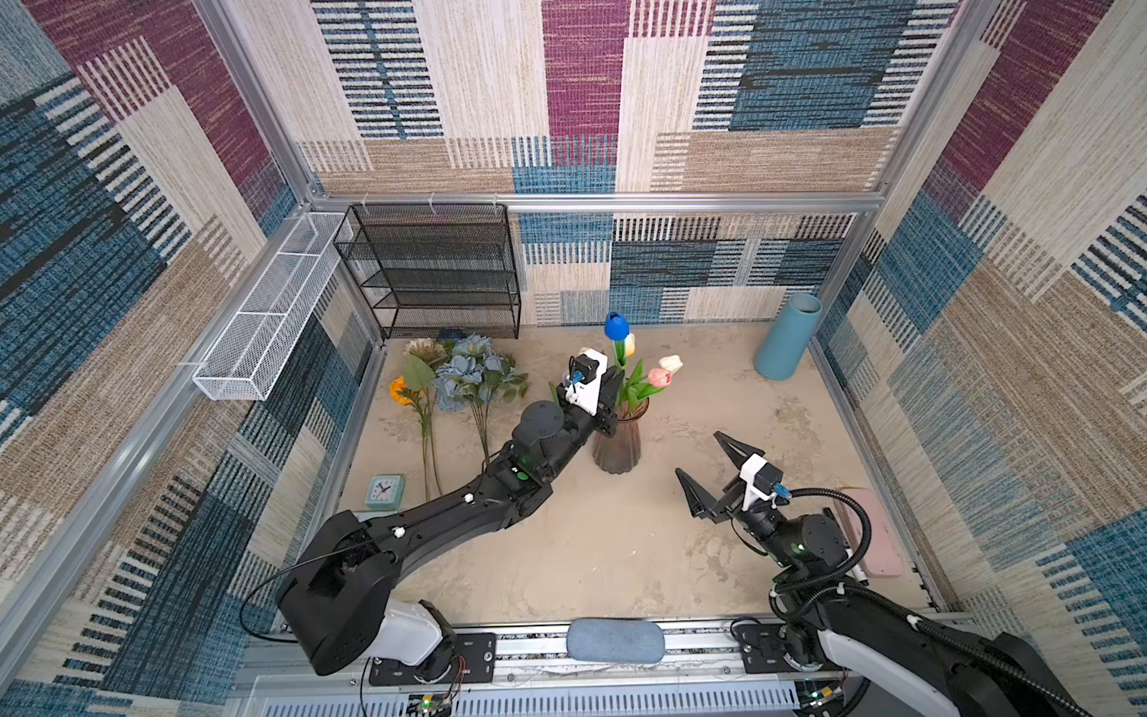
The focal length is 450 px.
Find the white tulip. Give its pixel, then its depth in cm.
(671, 362), 83.9 cm
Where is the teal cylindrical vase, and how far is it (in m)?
(785, 350), 1.058 m
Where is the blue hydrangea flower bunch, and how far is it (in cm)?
(472, 371), 100.5 cm
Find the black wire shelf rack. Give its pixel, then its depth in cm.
(417, 266), 112.3 cm
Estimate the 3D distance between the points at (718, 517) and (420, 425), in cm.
65.8
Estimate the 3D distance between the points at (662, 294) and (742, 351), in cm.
26.6
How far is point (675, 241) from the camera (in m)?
1.090
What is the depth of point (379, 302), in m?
1.063
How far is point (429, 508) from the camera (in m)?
0.517
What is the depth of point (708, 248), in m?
1.110
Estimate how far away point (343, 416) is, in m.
1.092
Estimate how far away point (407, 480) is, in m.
0.952
